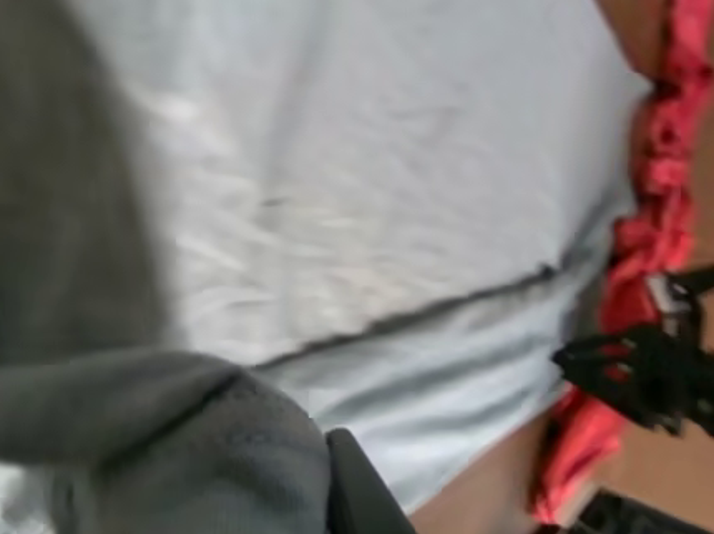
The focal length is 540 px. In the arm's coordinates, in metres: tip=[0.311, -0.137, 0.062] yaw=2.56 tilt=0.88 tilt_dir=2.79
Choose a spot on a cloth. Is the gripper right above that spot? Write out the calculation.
Cloth: at (357, 165)
Going straight down, the gripper lands at: (91, 338)
Error right in the image ≈ 0.113 m
Error up in the image ≈ 0.039 m
Image right, in the arm's axes = (cos(yaw), sin(yaw)) = (cos(2.56), sin(2.56)) = (-0.836, 0.549)
Image up, in the arm's axes = (-sin(yaw), cos(yaw)) = (-0.549, -0.836)
Move = error right × image right + error up × image up = 0.113 × (-0.836, 0.549) + 0.039 × (-0.549, -0.836) = (-0.116, 0.029) m
Target = tip + move = (0.311, -0.137) + (-0.116, 0.029) = (0.195, -0.108) m
Length of the move = √((-0.116)² + 0.029²) = 0.120 m
Lined up (within 0.02 m)? 0.120 ≥ 0.02, so no
